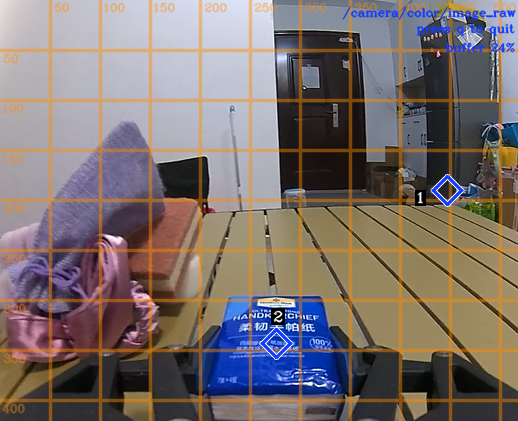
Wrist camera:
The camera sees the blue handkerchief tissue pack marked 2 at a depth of 10.8 centimeters.
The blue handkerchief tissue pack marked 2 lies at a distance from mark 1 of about 278.8 centimeters.
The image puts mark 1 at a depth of 239.6 centimeters.
